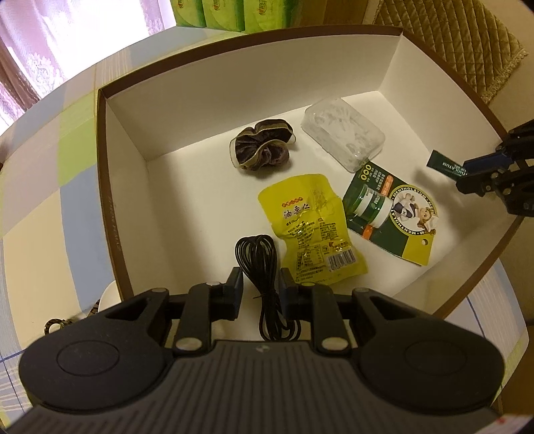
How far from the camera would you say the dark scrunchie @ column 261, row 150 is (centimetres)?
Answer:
21.1cm
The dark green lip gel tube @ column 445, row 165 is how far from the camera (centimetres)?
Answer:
18.4cm
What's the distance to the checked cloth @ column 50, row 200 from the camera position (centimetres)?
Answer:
23.7cm
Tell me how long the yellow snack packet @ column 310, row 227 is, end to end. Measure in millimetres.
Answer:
103mm
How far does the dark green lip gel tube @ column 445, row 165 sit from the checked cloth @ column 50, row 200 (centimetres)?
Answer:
45.3cm
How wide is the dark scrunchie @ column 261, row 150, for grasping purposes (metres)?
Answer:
0.041m
